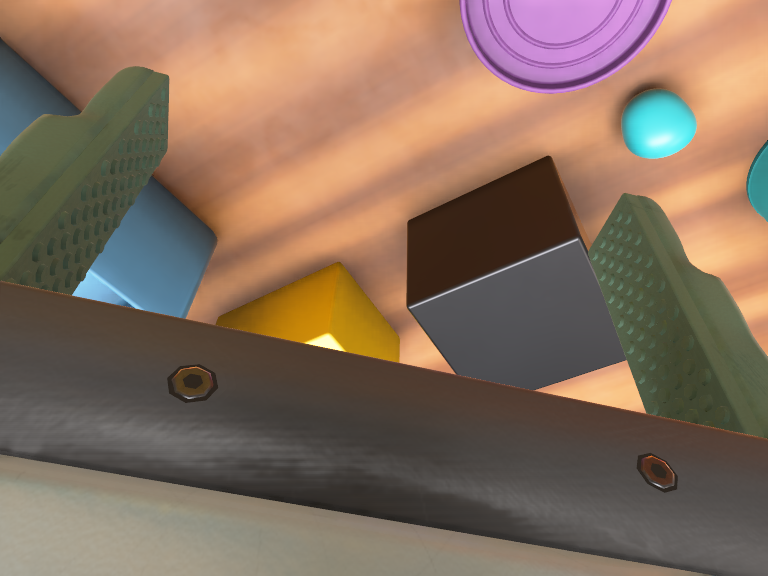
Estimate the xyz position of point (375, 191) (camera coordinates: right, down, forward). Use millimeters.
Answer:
(-4, -50, 311)

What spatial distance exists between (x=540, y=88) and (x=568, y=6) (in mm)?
24

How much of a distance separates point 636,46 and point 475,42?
49mm

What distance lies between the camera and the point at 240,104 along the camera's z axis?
0.930ft

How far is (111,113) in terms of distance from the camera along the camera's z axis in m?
0.117

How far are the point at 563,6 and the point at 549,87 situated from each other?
0.078 ft

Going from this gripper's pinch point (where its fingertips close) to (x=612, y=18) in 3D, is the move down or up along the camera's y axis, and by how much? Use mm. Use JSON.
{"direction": "up", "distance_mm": 52}

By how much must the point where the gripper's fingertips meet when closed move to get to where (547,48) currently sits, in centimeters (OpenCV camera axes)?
(4.7, -4.6, 3.8)

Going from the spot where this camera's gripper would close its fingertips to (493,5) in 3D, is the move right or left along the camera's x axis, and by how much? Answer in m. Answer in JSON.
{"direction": "right", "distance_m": 0.029}

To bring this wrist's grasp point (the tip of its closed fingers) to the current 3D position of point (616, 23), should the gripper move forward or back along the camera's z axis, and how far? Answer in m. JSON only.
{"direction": "forward", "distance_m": 0.033}

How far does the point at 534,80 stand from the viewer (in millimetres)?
195

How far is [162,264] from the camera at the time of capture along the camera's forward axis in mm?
283

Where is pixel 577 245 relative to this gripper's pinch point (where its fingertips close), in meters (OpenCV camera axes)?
(0.074, 0.012, 0.093)

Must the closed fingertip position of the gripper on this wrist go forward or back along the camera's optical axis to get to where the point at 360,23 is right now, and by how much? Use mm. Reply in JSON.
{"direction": "forward", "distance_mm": 108}

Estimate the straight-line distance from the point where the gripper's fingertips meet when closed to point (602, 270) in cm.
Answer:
5.7

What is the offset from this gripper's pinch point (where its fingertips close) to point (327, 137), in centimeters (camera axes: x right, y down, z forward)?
(-3.1, -4.4, 14.3)

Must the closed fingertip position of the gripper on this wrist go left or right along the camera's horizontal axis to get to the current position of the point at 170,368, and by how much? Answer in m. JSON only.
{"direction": "left", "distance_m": 0.025}

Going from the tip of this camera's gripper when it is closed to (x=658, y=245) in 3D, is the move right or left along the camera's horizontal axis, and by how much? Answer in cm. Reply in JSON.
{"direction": "right", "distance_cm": 5.7}

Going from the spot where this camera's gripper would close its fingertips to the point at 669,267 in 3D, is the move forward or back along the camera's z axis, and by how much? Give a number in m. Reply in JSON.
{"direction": "back", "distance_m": 0.022}

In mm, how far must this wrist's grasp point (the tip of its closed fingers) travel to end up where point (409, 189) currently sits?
161
